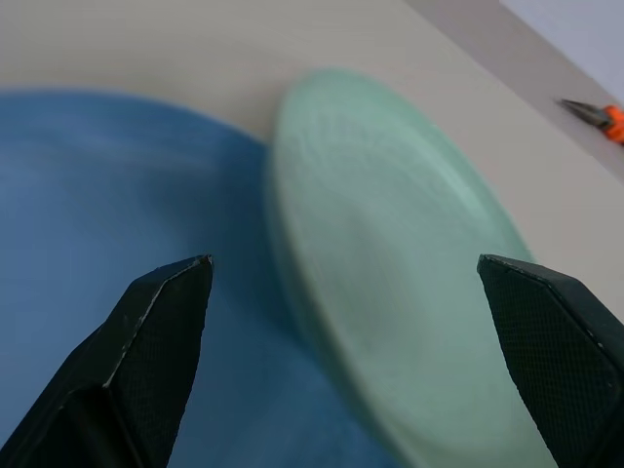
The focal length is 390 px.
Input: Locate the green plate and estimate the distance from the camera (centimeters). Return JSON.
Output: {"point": [390, 284], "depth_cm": 17.0}
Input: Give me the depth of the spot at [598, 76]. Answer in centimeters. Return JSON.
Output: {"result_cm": 50.2}
